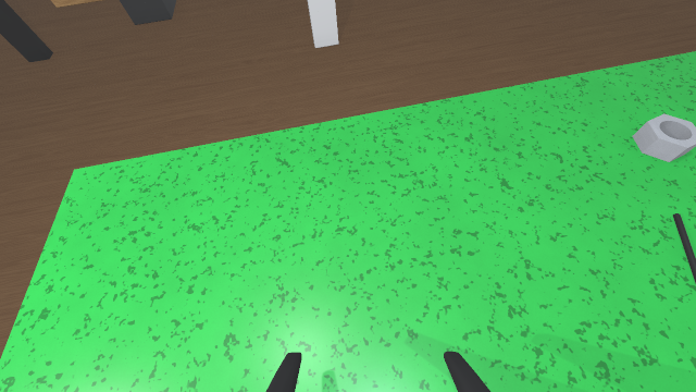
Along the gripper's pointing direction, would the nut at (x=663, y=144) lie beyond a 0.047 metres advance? yes
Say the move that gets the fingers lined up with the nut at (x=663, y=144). In the plane perpendicular to the gripper's axis, the tool must move to align with the nut at (x=663, y=144) by 0.232 metres right and 0.094 metres up.
